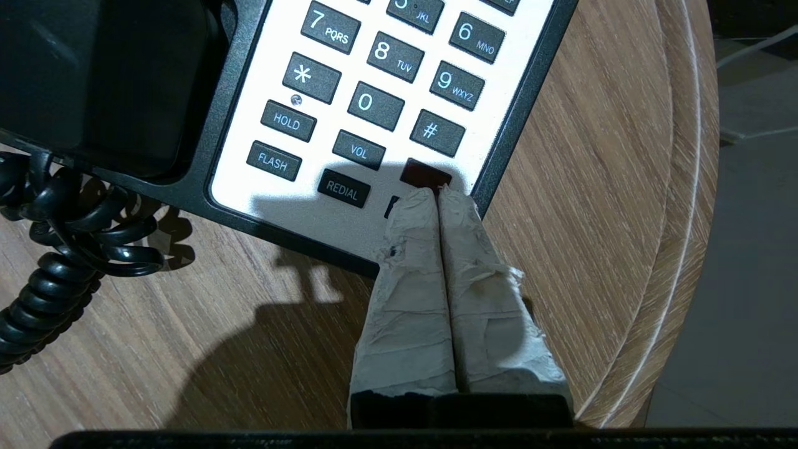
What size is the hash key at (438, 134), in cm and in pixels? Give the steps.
Physical size ≈ 1.5 cm
Opposite edges: (415, 124), (459, 143)
Size in the image = √((459 - 415)² + (143 - 124)²) = 48 px
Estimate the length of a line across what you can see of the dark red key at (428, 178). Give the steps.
Physical size ≈ 1.4 cm
Opposite edges: (403, 168), (444, 185)
Size in the image = √((444 - 403)² + (185 - 168)²) = 44 px
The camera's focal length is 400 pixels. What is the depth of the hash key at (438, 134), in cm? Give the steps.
Distance = focal length · physical size / size in the image = 400 · 1.5 / 48 = 12.5 cm
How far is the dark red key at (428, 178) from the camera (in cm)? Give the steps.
Distance = focal length · physical size / size in the image = 400 · 1.4 / 44 = 12.7 cm
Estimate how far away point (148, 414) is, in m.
0.15
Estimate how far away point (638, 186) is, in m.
0.17
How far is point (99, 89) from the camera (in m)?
0.09
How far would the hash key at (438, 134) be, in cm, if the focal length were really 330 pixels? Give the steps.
Distance = focal length · physical size / size in the image = 330 · 1.5 / 48 = 10.3 cm
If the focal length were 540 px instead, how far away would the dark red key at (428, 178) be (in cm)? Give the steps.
Distance = focal length · physical size / size in the image = 540 · 1.4 / 44 = 17.2 cm
